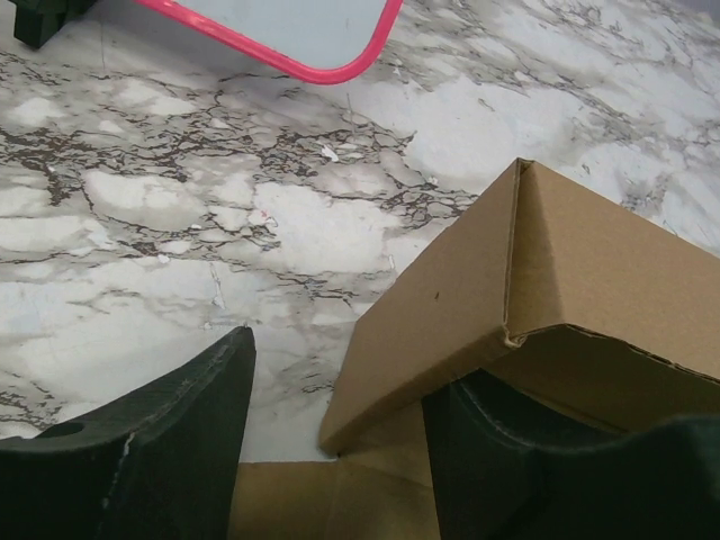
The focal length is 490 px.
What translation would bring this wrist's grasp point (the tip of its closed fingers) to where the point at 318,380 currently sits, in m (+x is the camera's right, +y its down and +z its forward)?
(-0.006, 0.017, 0.017)

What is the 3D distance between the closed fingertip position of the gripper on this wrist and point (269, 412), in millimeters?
32

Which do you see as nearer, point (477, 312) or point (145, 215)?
point (477, 312)

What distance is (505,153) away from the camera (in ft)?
0.921

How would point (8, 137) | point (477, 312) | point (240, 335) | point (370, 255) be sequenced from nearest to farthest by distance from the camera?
point (477, 312)
point (240, 335)
point (8, 137)
point (370, 255)

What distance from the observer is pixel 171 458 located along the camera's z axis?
0.081 meters

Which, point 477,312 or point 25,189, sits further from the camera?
point 25,189

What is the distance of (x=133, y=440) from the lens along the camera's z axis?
0.222ft

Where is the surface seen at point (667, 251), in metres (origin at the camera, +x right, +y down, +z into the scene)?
(0.077, -0.005, 0.121)

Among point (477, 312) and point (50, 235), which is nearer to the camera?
point (477, 312)

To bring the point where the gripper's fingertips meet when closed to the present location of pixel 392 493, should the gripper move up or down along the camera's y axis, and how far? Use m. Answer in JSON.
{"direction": "down", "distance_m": 0.050}

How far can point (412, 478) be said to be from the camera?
0.515 feet

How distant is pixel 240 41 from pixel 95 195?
0.256ft

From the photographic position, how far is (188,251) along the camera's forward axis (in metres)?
0.168

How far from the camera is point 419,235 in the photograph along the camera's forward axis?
8.62 inches

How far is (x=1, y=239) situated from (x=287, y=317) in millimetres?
90

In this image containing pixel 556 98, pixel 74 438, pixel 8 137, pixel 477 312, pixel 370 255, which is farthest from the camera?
pixel 556 98

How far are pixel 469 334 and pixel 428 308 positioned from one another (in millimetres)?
27

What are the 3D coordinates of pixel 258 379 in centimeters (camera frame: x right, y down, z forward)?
(-3.3, 3.6, 15.7)

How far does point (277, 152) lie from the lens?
0.206 meters

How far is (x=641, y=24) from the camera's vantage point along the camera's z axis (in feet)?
1.657

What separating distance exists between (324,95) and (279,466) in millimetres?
170

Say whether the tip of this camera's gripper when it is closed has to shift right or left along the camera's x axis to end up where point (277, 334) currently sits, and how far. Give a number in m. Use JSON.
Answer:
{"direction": "left", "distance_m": 0.020}

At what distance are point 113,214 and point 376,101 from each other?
144mm

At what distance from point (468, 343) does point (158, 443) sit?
0.197 feet

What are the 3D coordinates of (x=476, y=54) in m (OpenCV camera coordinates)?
(0.076, -0.141, 0.321)

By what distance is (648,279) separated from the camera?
0.109 metres
